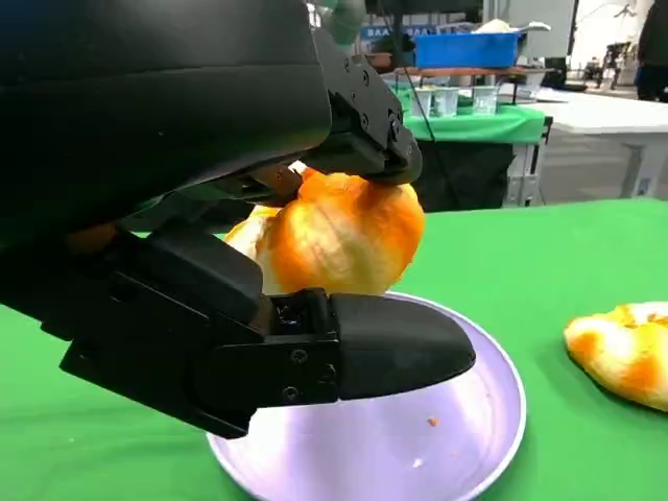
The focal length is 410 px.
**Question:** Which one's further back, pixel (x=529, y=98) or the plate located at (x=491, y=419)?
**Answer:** pixel (x=529, y=98)

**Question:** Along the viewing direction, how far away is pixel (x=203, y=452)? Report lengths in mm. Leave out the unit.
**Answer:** 242

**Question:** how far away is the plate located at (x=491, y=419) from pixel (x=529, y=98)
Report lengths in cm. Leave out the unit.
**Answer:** 137.0

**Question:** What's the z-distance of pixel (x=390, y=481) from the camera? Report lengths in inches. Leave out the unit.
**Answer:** 8.6

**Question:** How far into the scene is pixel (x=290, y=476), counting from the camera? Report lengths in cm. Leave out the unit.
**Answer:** 22.1

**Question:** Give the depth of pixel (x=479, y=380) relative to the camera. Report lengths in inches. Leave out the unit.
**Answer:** 10.9

